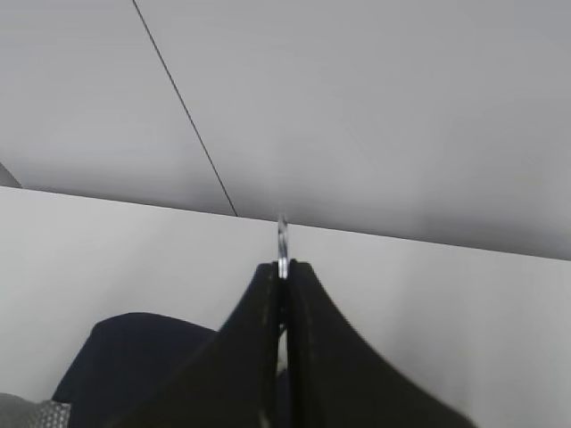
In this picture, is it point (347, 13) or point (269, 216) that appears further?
point (269, 216)

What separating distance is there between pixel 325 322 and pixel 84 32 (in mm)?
444

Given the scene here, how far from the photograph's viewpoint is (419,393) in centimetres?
6.4

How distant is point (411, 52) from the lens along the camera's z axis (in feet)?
1.044

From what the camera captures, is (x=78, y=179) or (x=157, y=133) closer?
(x=157, y=133)

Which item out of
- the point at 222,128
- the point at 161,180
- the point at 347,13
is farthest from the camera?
the point at 161,180

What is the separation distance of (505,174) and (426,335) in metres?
0.146

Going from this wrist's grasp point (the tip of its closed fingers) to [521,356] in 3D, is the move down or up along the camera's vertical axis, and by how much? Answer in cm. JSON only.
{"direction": "down", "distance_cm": 8.8}

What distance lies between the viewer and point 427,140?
1.204ft

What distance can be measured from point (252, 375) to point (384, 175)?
36.3 centimetres

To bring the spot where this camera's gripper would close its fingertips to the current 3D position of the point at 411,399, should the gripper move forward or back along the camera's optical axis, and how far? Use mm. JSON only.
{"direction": "back", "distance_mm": 60}

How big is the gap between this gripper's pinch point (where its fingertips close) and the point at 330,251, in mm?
305

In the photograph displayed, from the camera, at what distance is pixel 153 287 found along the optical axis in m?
0.450

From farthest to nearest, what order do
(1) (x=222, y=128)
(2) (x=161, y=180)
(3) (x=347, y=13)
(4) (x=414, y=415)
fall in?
(2) (x=161, y=180) > (1) (x=222, y=128) > (3) (x=347, y=13) > (4) (x=414, y=415)

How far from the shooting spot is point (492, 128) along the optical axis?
13.22 inches

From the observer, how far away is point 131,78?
0.455m

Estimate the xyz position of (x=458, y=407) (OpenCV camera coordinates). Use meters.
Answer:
(0.117, 0.144, 0.304)

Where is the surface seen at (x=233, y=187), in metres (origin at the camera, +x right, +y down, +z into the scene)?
(-0.066, -0.012, 0.529)

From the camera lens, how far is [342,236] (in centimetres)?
43.0

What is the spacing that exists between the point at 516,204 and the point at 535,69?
13.2cm

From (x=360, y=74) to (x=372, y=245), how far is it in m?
0.158

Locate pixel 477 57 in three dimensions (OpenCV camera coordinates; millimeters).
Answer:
(130, -96, 301)

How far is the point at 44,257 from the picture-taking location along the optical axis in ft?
1.734

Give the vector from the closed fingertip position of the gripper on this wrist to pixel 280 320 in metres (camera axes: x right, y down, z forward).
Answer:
(0.000, 0.002, -0.024)

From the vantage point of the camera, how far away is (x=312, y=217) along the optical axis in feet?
1.669

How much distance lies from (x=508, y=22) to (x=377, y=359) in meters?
0.274
